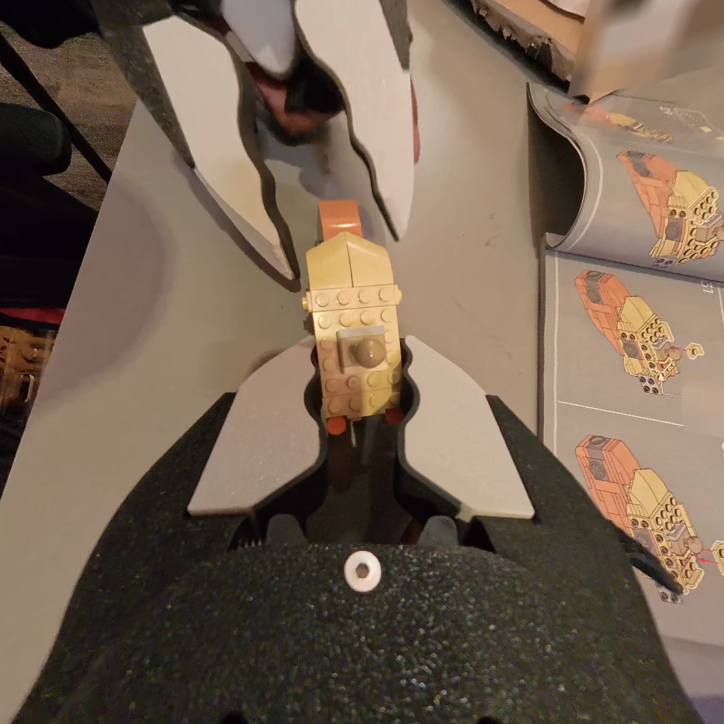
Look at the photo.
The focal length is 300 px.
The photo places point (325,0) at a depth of 3.9 inches.
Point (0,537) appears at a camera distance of 5.0 inches.
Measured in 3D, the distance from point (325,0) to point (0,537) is 9.3 inches.
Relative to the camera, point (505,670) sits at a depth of 1.6 inches.
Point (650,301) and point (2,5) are 16.3 inches apart.
